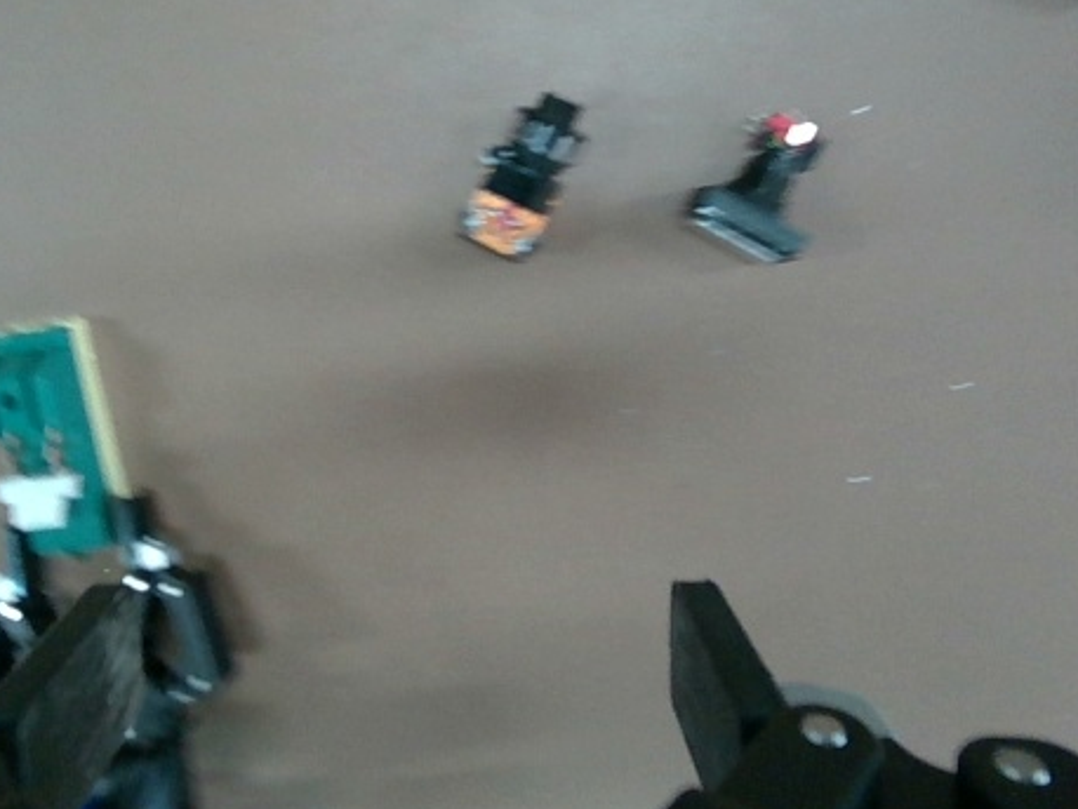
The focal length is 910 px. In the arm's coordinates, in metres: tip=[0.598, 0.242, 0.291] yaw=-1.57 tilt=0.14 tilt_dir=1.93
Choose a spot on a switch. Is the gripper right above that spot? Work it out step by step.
Switch: at (48, 412)
Going straight down, the gripper lands at: (514, 302)
Offset right in the picture ≈ -0.223 m
Offset up in the picture ≈ -0.048 m
Picture right, in the arm's axes = (cos(yaw), sin(yaw)) = (cos(-1.57), sin(-1.57)) = (0.001, -1.000)
Picture up, in the arm's axes = (-sin(yaw), cos(yaw)) = (1.000, 0.001)
Move = offset right × picture right + offset up × picture up = -0.223 × (0.001, -1.000) + (-0.048) × (1.000, 0.001) = (-0.048, 0.223) m
New position = tip + move = (0.598, 0.242) + (-0.048, 0.223) = (0.550, 0.465) m
Distance to move = √((-0.048)² + 0.223²) = 0.228 m
Lined up (within 0.02 m)? 0.228 ≥ 0.02, so no
